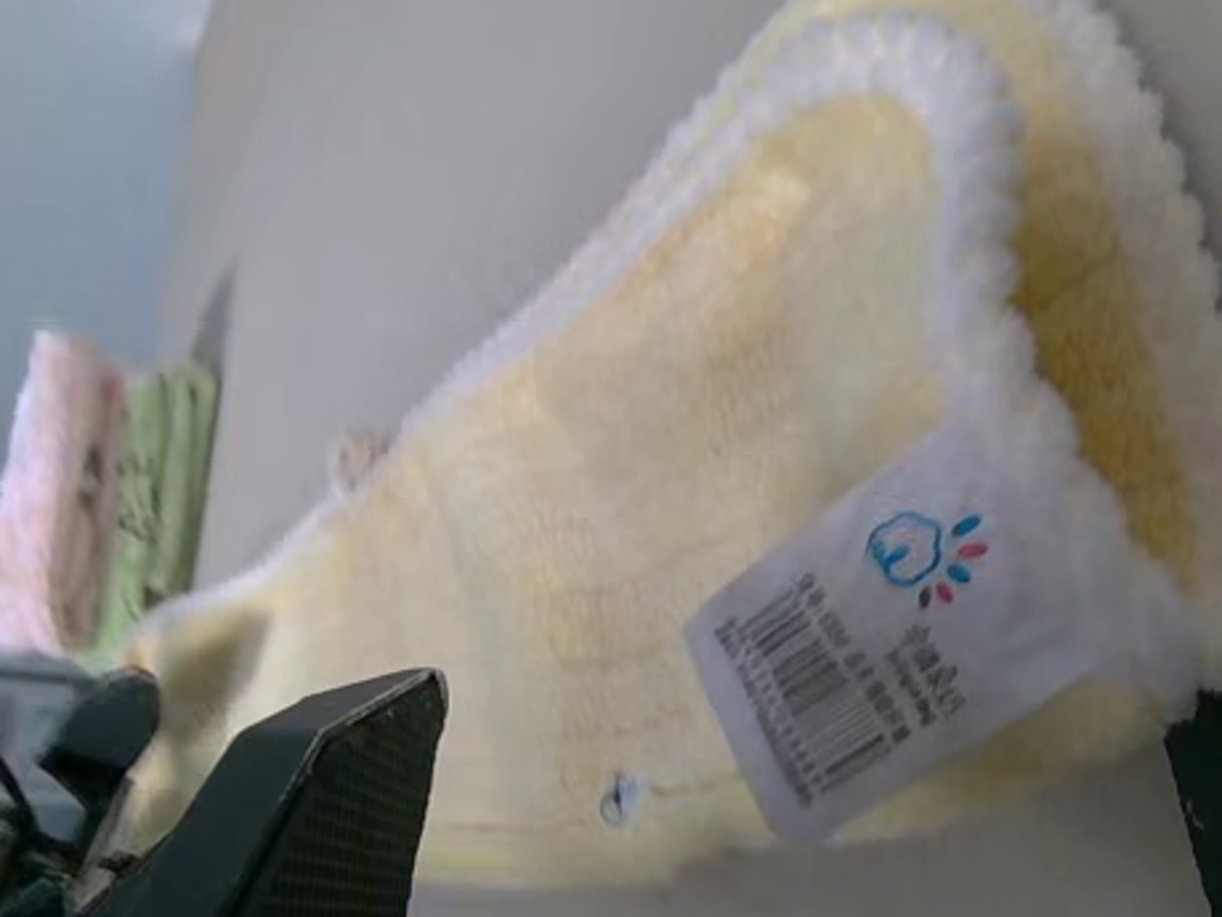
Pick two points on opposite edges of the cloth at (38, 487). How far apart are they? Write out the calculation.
Physical size ≈ 15.6 cm
Opposite edges: (14, 653), (61, 335)
Size in pixels = √((61 - 14)² + (653 - 335)²) = 321 px
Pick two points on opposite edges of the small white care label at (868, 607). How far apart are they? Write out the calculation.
Physical size ≈ 2.5 cm
Opposite edges: (814, 523), (961, 751)
Size in pixels = √((961 - 814)² + (751 - 523)²) = 271 px
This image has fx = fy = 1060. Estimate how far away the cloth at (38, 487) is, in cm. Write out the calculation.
Depth = focal length · physical size / size in pixels = 1060 · 15.6 / 321 = 51.5 cm
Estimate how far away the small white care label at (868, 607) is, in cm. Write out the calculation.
Depth = focal length · physical size / size in pixels = 1060 · 2.5 / 271 = 9.8 cm
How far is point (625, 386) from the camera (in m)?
0.142
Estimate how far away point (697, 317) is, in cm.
13.0
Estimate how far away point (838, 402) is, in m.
0.107
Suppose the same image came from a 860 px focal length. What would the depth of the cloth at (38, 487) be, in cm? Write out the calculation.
Depth = focal length · physical size / size in pixels = 860 · 15.6 / 321 = 41.8 cm
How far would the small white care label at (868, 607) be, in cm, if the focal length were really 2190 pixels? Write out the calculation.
Depth = focal length · physical size / size in pixels = 2190 · 2.5 / 271 = 20.2 cm
